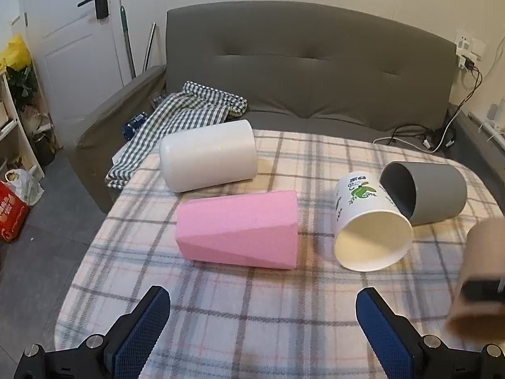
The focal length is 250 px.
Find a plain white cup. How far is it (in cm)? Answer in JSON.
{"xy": [220, 154], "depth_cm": 25.4}
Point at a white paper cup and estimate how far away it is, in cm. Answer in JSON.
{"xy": [374, 234], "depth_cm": 19.7}
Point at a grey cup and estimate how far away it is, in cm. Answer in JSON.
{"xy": [428, 192], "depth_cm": 21.4}
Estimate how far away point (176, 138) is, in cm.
24.8
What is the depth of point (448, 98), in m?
0.708
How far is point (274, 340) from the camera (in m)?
0.178
